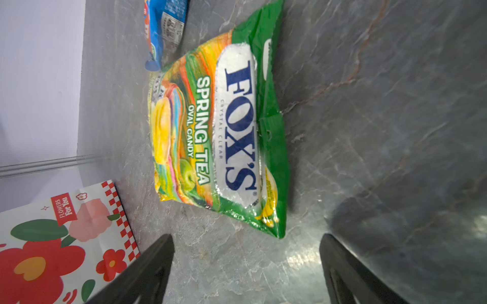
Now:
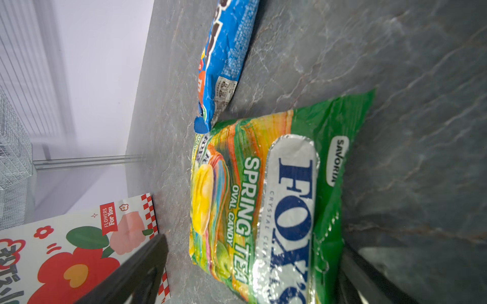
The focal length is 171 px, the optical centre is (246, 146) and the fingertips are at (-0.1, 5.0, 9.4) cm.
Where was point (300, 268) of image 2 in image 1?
[249, 151]
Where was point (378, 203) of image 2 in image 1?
[297, 84]
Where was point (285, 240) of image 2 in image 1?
[235, 132]
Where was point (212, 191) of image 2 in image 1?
[170, 118]
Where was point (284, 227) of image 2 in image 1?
[234, 123]
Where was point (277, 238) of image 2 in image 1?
[229, 133]
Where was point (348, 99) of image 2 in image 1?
[271, 5]
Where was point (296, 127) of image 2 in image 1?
[235, 37]
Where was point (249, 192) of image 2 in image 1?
[203, 107]
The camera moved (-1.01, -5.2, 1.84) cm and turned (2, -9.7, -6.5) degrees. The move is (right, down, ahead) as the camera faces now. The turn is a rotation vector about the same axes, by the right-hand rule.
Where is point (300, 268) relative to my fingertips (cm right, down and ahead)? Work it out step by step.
Same point in image 1: (249, 151)
Lens distortion: small
With the camera's turn undone = (249, 151) rotated by (-2, 9.7, 6.5) degrees = (277, 159)
Shift in y = 159 - 268 = -109 px
Pixels from centre = 159 - 146 = 13 px
Depth = (focal length · move down - pixels from centre · move ahead) / shift = (171 · (-5.2) - 13 · 1.84) / (-109) = (-889.2 - 23.92) / (-109) = -913.12 / (-109) = 8.4 cm
Right of the camera ≈ 2.7 cm
Down from the camera ≈ 5.6 cm
Offset = (right, down, depth) - fingertips = (2.7, 5.6, 8.4) - (-0.1, 5.0, 9.4) = (2.8, 0.6, -1.0) cm
Between the fingers? maybe
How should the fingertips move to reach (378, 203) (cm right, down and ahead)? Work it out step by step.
Same point in image 1: (297, 84)
Lens distortion: small
With the camera's turn undone = (297, 84) rotated by (-2, 9.7, 6.5) degrees = (337, 95)
Shift in y = 95 - 203 = -108 px
Pixels from centre = 95 - 146 = -51 px
Depth = (focal length · move down - pixels from centre · move ahead) / shift = (171 · (-5.2) - (-51) · 1.84) / (-108) = (-889.2 - (-93.84)) / (-108) = -795.36 / (-108) = 7.4 cm
Right of the camera ≈ 5.7 cm
Down from the camera ≈ 2.3 cm
Offset = (right, down, depth) - fingertips = (5.7, 2.3, 7.4) - (-0.1, 5.0, 9.4) = (5.8, -2.7, -2.0) cm
Between the fingers? no
